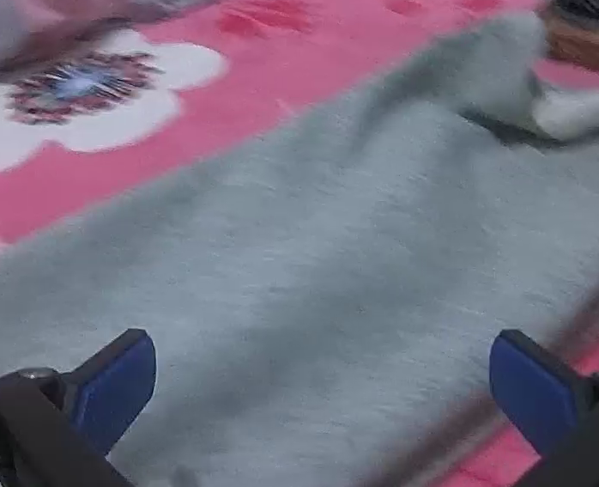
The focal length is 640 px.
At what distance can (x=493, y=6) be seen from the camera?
59.0 cm

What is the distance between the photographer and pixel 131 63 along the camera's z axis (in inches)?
20.51

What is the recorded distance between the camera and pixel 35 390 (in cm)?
9.4

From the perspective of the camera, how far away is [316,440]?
0.634 feet

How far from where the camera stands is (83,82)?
19.53 inches

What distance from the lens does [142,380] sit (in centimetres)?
13.3

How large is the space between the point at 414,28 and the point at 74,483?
0.540 m

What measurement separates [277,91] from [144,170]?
0.417 ft

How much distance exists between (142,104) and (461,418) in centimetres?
34.9

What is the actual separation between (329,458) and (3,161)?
33.2cm

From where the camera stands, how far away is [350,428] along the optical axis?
0.195 meters

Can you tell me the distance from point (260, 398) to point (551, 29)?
1.280 ft

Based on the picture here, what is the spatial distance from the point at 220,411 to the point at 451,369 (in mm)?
77

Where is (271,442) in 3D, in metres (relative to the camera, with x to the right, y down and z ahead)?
(-0.009, 0.062, 0.193)

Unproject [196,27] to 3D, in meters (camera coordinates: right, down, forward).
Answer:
(-0.100, -0.203, 0.580)

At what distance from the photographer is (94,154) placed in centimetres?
40.6

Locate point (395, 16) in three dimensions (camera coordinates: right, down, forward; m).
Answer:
(0.091, -0.214, 0.577)

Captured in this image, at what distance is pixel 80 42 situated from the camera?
0.558 m
